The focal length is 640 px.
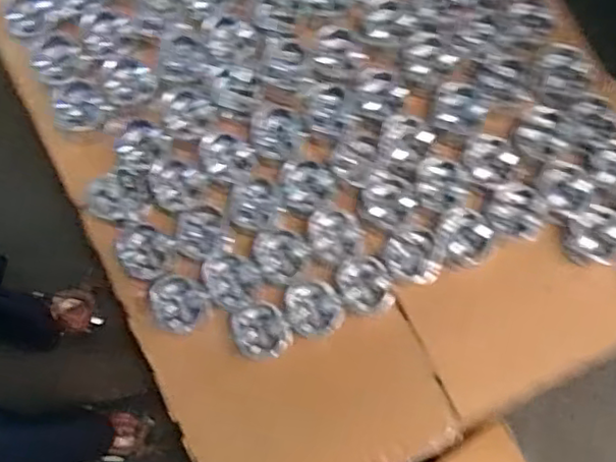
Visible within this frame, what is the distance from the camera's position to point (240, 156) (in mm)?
1028

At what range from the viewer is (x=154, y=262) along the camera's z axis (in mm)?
1005

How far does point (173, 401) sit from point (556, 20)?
856 millimetres

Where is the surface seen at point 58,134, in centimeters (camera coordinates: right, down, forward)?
(-38.2, -14.4, 106.5)

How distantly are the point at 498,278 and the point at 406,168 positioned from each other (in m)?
0.225

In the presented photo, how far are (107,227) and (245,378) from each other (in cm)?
31.6

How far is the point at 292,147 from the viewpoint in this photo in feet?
3.372

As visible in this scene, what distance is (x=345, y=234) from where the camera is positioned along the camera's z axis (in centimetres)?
97.8

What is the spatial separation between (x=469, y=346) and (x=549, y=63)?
46.8 cm

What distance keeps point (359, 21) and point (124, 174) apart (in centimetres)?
44.5

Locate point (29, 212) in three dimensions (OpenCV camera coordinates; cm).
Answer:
(-51.4, -2.8, 126.6)

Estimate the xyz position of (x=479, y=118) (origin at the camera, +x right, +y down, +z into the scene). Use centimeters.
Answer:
(27.2, -17.4, 100.4)

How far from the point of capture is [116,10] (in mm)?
1110

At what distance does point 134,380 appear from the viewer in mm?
1062

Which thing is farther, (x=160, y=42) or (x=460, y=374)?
(x=160, y=42)

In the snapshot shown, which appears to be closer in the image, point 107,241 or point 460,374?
point 460,374

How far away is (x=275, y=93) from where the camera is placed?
105.3 centimetres

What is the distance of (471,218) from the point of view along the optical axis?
96.2 cm

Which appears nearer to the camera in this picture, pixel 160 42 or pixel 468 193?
pixel 468 193

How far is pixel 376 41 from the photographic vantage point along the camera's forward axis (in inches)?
41.60

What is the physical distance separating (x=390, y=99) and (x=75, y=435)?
2.172ft
